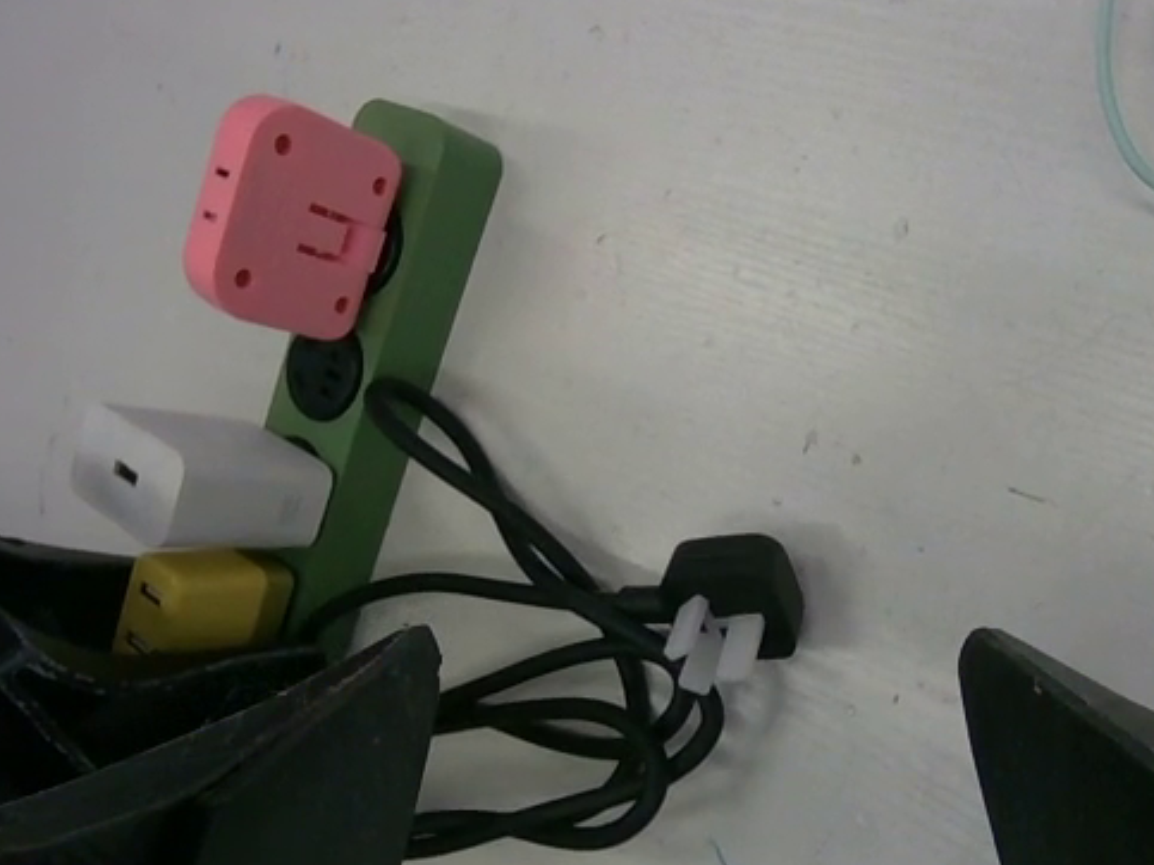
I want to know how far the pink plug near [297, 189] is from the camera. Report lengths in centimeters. About 26.8 centimeters.
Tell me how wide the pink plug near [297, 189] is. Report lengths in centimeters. It measures about 5.3 centimeters.
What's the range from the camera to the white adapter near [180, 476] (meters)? About 0.269 meters from the camera.
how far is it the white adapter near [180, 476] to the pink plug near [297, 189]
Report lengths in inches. 3.5 inches
